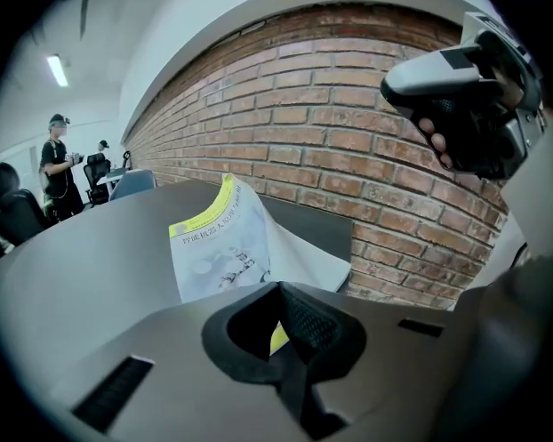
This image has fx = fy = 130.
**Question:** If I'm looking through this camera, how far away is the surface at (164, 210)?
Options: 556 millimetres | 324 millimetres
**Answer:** 324 millimetres

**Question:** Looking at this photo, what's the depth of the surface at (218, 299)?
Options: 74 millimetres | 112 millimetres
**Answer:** 74 millimetres

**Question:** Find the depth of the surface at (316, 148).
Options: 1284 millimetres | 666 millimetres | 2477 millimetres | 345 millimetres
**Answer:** 345 millimetres

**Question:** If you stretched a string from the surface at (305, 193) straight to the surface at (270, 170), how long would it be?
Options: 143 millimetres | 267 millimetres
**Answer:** 143 millimetres

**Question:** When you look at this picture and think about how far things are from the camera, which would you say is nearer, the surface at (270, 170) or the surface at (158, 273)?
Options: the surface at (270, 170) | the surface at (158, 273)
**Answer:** the surface at (158, 273)

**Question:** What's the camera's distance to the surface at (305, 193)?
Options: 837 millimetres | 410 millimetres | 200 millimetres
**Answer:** 410 millimetres

